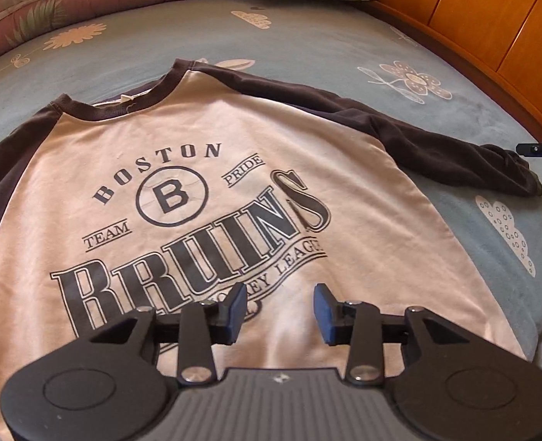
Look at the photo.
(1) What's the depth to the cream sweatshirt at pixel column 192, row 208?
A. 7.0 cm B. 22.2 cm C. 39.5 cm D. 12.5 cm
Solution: B
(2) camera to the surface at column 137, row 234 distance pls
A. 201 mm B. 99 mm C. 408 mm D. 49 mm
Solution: A
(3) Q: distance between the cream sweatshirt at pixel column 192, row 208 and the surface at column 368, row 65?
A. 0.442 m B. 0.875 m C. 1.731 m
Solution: A
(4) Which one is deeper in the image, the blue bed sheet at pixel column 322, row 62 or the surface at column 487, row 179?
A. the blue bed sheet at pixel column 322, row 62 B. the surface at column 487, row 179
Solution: A
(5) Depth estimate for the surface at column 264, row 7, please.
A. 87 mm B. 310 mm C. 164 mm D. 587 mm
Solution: D
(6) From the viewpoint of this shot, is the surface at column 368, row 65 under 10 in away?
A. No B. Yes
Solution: A
